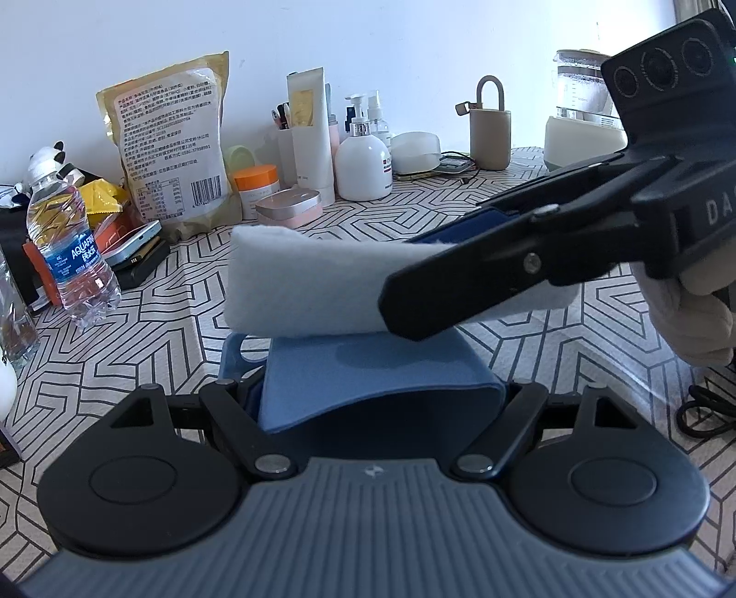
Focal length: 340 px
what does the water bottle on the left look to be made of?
It looks like clear plastic.

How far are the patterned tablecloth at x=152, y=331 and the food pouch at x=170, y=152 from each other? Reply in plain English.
Just about 218 millimetres.

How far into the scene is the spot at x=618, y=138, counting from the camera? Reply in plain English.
377 millimetres.

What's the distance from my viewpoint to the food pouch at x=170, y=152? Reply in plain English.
Its depth is about 324 millimetres.

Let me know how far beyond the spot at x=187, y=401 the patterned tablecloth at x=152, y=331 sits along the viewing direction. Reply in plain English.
149 millimetres farther.

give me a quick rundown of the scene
A black gripper is at a folded white cloth over a blue container on a table with a geometric-patterned cover. Behind it are a large printed food bag, a water bottle, pump bottles, a jar and other small items along a pale wall. Another dark mechanical arm or gripper part reaches in from the right.

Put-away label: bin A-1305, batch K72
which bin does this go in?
Bin A-1305

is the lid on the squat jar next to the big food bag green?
No, that jar's lid is orange.

